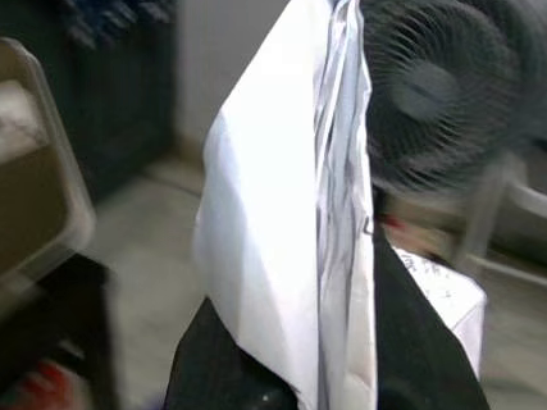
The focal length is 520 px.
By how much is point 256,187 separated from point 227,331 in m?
0.019

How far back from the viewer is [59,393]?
0.903m

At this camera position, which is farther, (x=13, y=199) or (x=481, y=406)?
(x=13, y=199)

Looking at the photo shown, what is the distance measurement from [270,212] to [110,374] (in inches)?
30.48

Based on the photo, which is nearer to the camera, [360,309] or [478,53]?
[360,309]

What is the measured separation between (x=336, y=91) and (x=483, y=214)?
44.96 inches

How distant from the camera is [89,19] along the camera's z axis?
1022 millimetres

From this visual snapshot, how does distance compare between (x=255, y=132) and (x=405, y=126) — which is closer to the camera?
(x=255, y=132)

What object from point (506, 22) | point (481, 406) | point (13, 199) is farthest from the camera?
point (506, 22)

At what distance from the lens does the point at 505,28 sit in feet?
1.843

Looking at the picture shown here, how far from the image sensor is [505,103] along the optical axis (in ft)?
1.929

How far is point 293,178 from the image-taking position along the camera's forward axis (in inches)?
2.64

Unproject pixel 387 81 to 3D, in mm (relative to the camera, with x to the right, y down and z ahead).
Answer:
(131, -143, 601)

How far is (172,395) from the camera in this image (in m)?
0.061

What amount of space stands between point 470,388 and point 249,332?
1.07 inches

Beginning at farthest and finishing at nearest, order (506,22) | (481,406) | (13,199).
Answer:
(506,22) > (13,199) > (481,406)

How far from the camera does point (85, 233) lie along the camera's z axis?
0.554 metres

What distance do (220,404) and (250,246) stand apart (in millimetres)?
18

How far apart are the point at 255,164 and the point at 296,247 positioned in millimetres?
12

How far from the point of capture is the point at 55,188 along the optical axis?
0.505 metres

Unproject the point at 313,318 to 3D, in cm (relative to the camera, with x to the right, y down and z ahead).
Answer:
(0.5, 1.4, 6.2)

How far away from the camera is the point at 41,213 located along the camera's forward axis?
0.493m

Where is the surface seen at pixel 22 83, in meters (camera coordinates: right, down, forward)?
(-0.231, -0.111, 0.469)
